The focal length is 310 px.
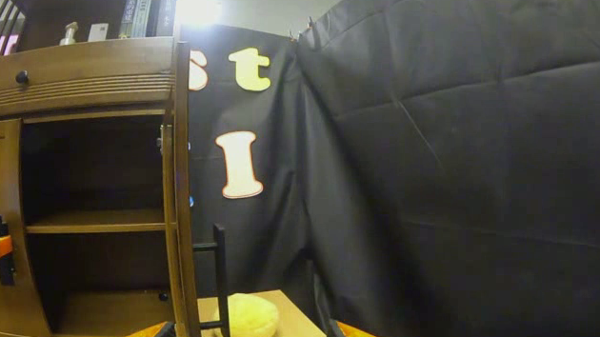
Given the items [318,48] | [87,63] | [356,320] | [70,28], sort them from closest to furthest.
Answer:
[87,63]
[70,28]
[356,320]
[318,48]

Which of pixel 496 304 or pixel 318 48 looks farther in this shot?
pixel 318 48

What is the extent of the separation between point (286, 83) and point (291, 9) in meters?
0.562

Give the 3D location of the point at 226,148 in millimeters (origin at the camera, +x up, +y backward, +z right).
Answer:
(96, -1261, -308)

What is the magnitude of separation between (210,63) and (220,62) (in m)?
0.052

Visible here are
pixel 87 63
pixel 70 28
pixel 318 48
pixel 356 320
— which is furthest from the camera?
pixel 318 48

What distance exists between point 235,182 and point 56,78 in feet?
3.044

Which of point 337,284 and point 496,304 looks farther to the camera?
point 337,284

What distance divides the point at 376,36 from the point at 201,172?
2.905 feet

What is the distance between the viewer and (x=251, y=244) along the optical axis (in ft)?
4.132

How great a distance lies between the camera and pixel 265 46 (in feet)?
4.776

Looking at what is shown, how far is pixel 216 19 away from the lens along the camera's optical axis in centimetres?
136.1

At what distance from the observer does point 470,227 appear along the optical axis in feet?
1.925

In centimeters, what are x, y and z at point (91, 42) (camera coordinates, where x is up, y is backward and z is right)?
(26.8, -40.6, -35.0)

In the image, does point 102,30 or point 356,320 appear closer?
point 102,30

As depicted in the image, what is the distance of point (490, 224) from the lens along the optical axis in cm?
54.4

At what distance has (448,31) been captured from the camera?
62.2 centimetres

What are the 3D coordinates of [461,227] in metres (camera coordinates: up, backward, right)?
(-0.136, -0.610, 0.368)

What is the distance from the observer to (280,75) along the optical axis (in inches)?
57.20

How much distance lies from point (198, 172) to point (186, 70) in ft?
3.398

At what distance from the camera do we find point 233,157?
126.9 centimetres

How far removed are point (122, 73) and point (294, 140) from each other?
97.7 centimetres

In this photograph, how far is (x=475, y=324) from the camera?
1.747 ft
